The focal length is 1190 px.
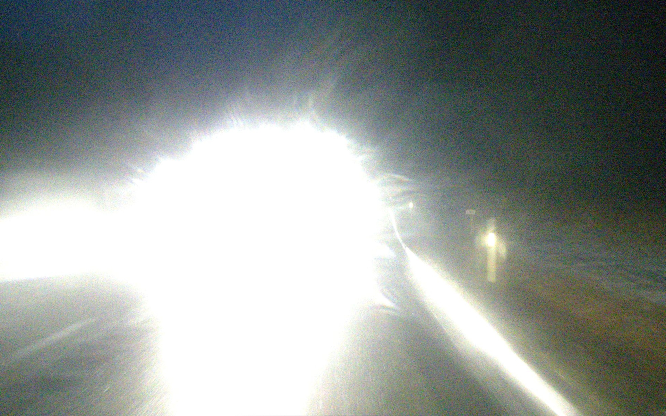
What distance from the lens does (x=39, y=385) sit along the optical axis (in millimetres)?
8867

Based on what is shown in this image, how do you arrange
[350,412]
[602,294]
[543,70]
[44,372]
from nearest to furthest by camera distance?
[350,412] < [44,372] < [602,294] < [543,70]

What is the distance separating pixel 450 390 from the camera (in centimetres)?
908

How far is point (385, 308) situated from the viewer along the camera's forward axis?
48.9 feet

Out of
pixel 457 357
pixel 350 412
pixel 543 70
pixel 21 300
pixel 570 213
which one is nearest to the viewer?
pixel 350 412

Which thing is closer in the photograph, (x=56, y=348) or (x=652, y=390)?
(x=652, y=390)

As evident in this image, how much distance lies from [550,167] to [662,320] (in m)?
25.6

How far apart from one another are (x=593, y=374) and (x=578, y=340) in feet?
7.32

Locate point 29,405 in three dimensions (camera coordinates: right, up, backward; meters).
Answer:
(-2.09, -1.39, -8.25)

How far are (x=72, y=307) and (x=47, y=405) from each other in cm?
690

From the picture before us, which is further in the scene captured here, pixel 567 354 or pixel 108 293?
pixel 108 293

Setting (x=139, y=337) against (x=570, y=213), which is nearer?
(x=139, y=337)

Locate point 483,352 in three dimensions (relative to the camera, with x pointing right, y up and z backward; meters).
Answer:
(1.43, -1.39, -11.15)

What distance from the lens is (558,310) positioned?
45.8 feet

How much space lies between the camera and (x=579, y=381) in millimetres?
8734

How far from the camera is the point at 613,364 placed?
978 centimetres

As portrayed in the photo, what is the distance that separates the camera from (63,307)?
48.8 feet

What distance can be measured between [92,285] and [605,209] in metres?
15.0

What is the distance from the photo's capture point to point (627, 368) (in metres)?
9.61

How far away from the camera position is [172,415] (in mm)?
8011

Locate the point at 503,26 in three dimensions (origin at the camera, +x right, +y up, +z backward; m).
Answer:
(5.25, 5.35, -36.05)

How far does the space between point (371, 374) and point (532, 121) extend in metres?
33.0

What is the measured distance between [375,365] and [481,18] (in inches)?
1050
